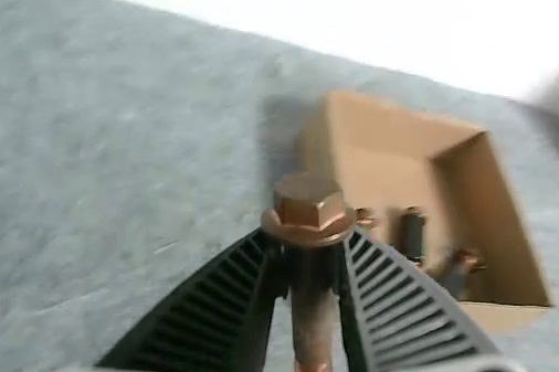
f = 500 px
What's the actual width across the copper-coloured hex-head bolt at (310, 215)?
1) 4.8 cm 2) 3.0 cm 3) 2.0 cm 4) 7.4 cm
3
